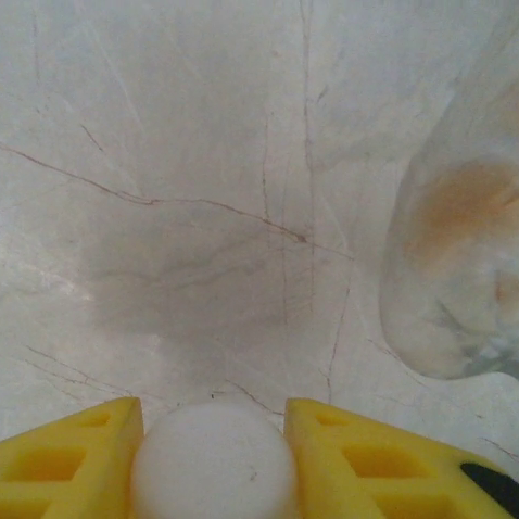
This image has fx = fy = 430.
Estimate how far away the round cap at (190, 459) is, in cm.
7.9
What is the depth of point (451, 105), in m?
0.090
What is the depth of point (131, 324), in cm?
10.8
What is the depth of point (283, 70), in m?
0.086
